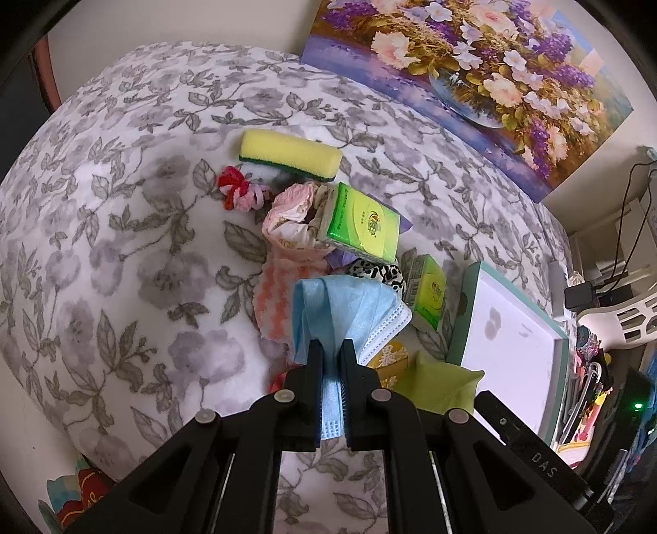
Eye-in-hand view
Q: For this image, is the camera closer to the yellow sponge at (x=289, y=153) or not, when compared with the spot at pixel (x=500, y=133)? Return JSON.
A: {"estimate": true}
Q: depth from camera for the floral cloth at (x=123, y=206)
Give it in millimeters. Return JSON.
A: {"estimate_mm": 194}
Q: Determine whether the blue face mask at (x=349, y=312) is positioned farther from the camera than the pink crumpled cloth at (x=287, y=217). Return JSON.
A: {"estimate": false}
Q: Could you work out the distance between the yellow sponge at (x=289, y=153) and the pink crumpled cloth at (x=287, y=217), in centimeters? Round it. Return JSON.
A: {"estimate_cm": 7}
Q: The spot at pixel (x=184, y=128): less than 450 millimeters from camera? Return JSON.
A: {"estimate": true}
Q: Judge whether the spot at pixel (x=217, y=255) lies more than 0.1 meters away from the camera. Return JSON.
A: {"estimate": true}
